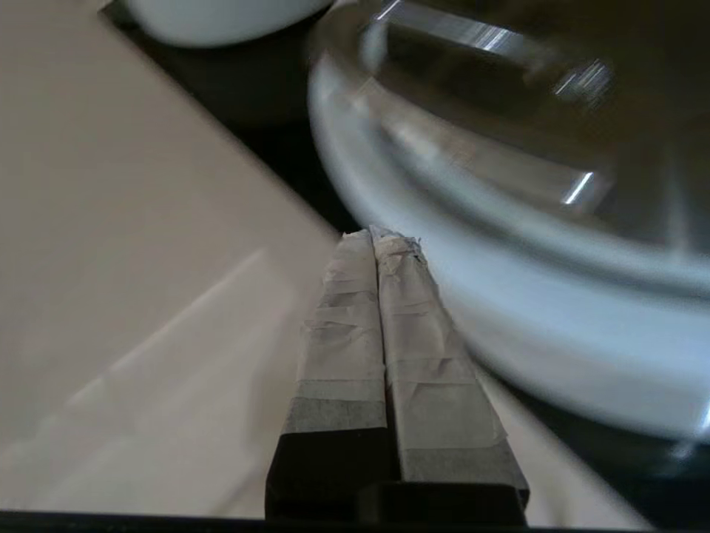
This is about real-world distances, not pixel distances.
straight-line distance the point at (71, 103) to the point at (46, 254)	215 mm
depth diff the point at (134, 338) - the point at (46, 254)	-72 mm
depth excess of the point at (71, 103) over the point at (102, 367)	194 mm
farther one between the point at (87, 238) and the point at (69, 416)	The point at (87, 238)
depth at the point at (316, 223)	333 mm
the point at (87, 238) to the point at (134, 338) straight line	124 mm
